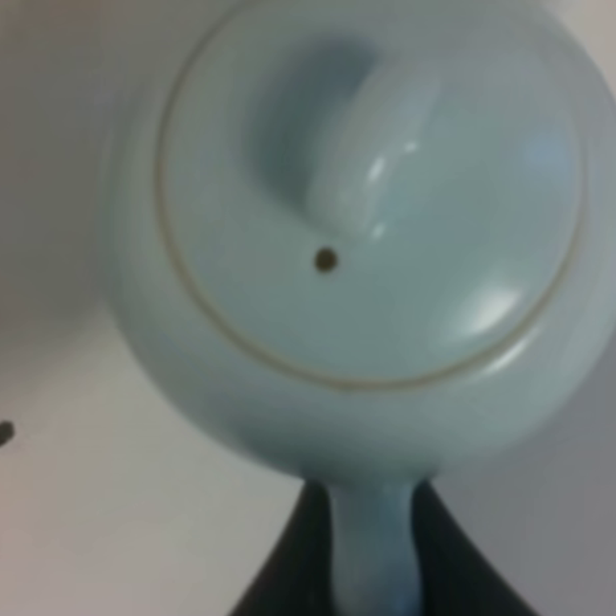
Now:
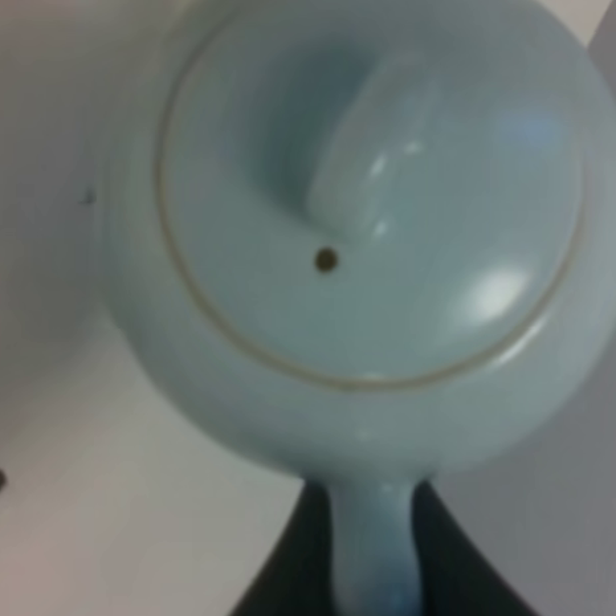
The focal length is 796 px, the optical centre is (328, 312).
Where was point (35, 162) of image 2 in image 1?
[119, 119]
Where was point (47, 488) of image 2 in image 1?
[48, 449]
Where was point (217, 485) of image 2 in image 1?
[205, 472]
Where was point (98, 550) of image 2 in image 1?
[80, 519]
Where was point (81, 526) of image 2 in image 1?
[70, 493]
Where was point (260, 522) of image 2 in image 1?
[234, 515]
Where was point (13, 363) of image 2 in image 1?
[49, 318]
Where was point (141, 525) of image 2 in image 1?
[125, 500]
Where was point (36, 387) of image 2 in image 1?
[64, 346]
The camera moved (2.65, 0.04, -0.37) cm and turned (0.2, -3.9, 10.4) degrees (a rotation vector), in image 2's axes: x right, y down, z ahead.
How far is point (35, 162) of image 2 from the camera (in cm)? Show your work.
Same point in image 1: (119, 119)
Lens distortion: small
Corrected for the turn = (119, 119) rotated by (-0.2, 3.9, -10.4) degrees = (145, 160)
Disparity in x = 145 - 35 = 110 px
Pixels from centre = 145 - 328 = -183 px
Depth = (focal length × move right - pixels from centre × move ahead) / disparity = (796 × 2.65 - (-183) × (-0.37)) / 110 = (2109.4 - 67.71) / 110 = 2041.69 / 110 = 18.6 cm
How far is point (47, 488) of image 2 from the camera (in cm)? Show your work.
Same point in image 1: (48, 449)
Lens distortion: small
Corrected for the turn = (48, 449) rotated by (-0.2, 3.9, -10.4) degrees = (136, 492)
Disparity in x = 136 - 47 = 89 px
Pixels from centre = 136 - 328 = -192 px
Depth = (focal length × move right - pixels from centre × move ahead) / disparity = (796 × 2.65 - (-192) × (-0.37)) / 89 = (2109.4 - 71.04) / 89 = 2038.36 / 89 = 22.9 cm
